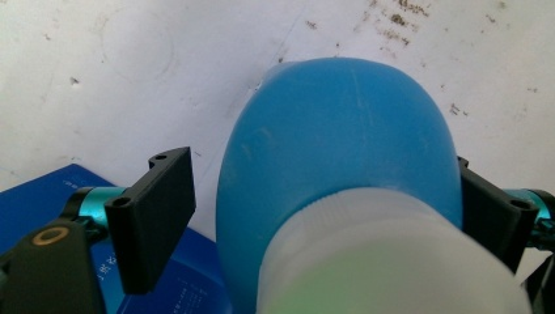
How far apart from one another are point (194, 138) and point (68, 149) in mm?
99

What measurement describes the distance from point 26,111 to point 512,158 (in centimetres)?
38.1

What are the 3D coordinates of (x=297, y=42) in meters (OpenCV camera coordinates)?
(0.014, -0.082, 0.202)

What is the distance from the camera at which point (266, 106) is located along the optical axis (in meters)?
0.06

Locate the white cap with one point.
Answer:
(385, 261)

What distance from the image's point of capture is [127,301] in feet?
0.51

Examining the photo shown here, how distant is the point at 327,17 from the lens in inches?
7.81

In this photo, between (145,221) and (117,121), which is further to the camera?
(117,121)

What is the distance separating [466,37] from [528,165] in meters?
0.12

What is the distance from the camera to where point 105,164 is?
22.3 cm

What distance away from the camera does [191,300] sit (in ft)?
0.58

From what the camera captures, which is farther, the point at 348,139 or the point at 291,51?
the point at 291,51

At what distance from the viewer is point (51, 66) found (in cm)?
20.2

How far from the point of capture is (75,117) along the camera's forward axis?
213 mm

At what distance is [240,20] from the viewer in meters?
0.20

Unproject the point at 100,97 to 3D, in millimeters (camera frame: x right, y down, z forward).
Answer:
(-132, -44, 209)

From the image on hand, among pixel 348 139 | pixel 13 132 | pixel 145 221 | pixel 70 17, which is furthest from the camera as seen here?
pixel 13 132

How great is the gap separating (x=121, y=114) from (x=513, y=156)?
31.2 centimetres
